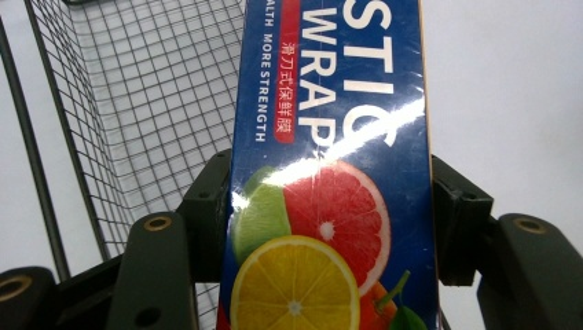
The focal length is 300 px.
I'd like the distance from the camera to the point at 329,143. Use a full sentence.

The point at 329,143 lies at roughly 82 mm from the camera.

How far is the point at 377,160 from the point at 283,151? Use a full sentence.

In the real scene, the point at 377,160 and the point at 283,151 are separated by 25 mm, point to point.

The point at 72,90 and the point at 488,46: how much farther off is the second one? Use a full sentence.

Along the viewing axis, the point at 488,46 lies beyond the point at 72,90 by 57 mm.

Estimate the real-world distance between the point at 329,143 and the point at 488,46. Use a full sentence.

A string stretched from the point at 329,143 to the point at 488,46 would measure 311 mm.

Judge whether the point at 81,35 lies more than 200 mm away from the camera.

Yep.

